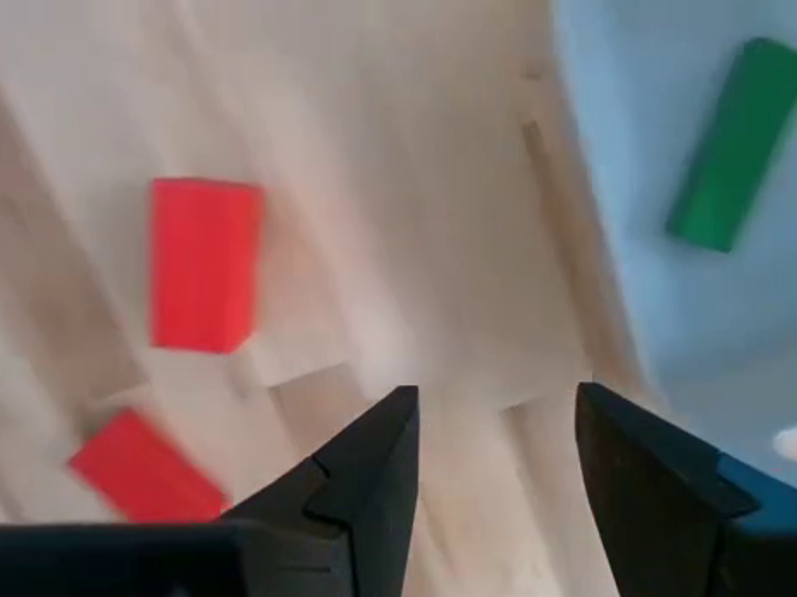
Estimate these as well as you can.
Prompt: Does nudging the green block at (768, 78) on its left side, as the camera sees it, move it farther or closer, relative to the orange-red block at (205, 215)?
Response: Farther.

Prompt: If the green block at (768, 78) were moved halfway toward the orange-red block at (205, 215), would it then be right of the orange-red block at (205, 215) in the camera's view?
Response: Yes.

